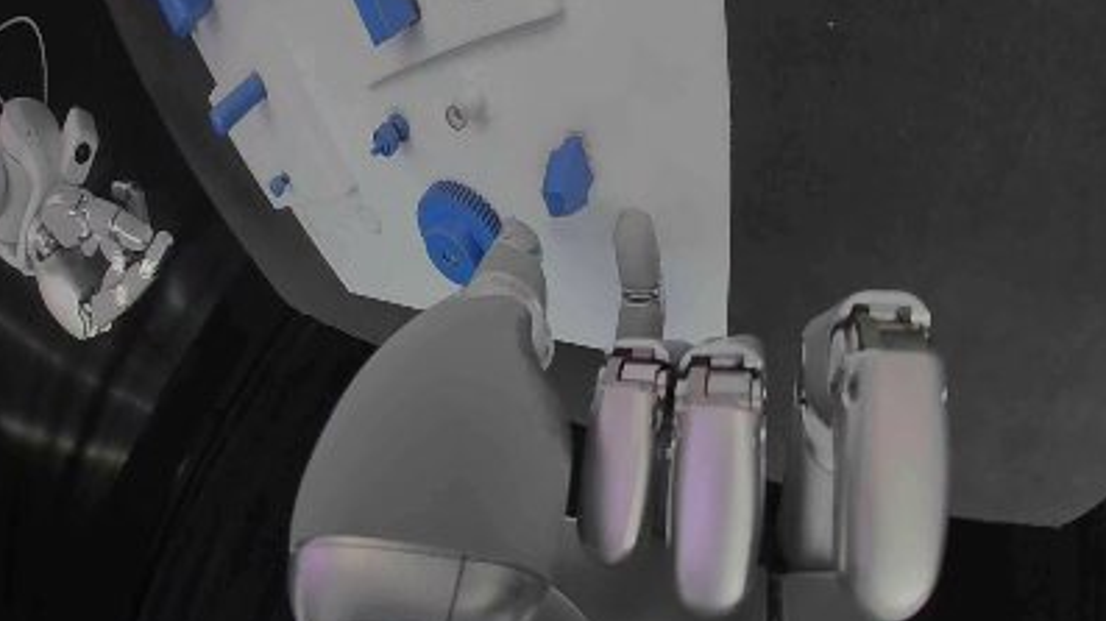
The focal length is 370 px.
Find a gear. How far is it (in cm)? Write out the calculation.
Pixel: (461, 226)
Edge pixels: (428, 254), (484, 199)
Size in the image = √((484 - 428)² + (254 - 199)²) = 78 px
Actual size ≈ 4.2 cm
Distance = focal length × actual size / size in the image = 370 × 4.2 / 78 = 19.9 cm
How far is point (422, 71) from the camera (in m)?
0.149
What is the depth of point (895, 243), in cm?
11.4
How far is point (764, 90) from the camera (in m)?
0.106
